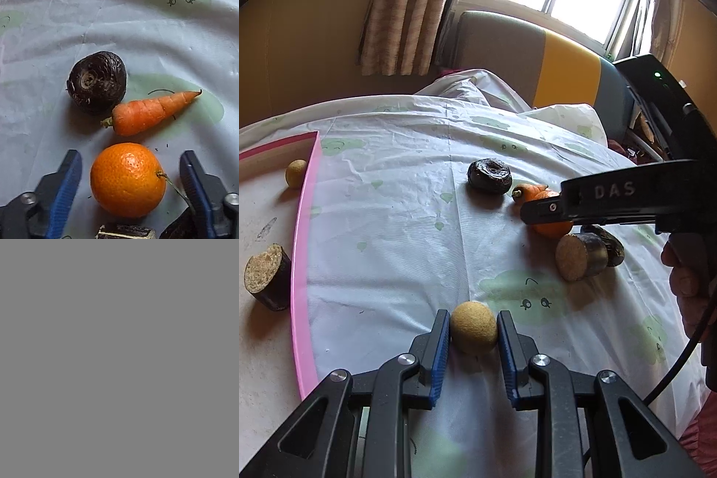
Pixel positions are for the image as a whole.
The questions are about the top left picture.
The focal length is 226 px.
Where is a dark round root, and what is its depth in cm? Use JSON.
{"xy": [97, 81], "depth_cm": 14.6}
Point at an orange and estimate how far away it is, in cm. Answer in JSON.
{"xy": [128, 179], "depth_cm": 10.0}
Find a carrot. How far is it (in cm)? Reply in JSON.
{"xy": [154, 109], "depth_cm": 13.4}
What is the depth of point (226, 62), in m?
0.147
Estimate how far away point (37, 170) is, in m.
0.152
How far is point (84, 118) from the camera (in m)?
0.161
